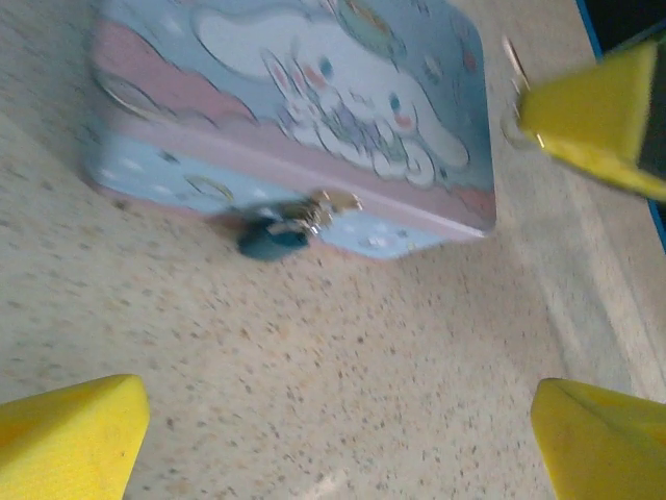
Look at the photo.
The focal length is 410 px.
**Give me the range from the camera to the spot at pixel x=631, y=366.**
40.8 centimetres.

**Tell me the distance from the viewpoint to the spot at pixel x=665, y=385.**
44.4 centimetres.

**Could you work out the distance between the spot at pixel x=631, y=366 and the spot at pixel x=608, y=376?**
5.6 centimetres.

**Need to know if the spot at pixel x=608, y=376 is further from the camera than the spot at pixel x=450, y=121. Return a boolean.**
True

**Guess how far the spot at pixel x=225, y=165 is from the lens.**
13.4 centimetres.

